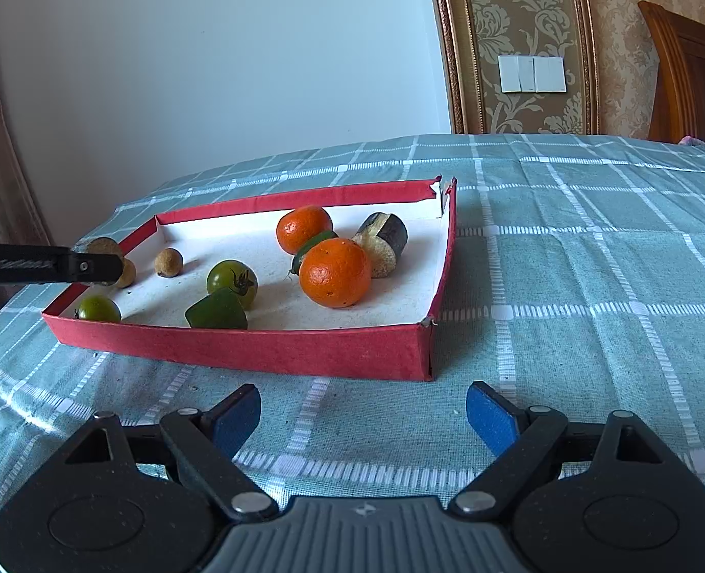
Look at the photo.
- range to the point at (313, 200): 34.1 cm
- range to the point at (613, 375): 14.8 cm
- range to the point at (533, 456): 6.6 cm
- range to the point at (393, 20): 72.2 cm
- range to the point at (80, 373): 22.8 cm
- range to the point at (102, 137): 82.9 cm
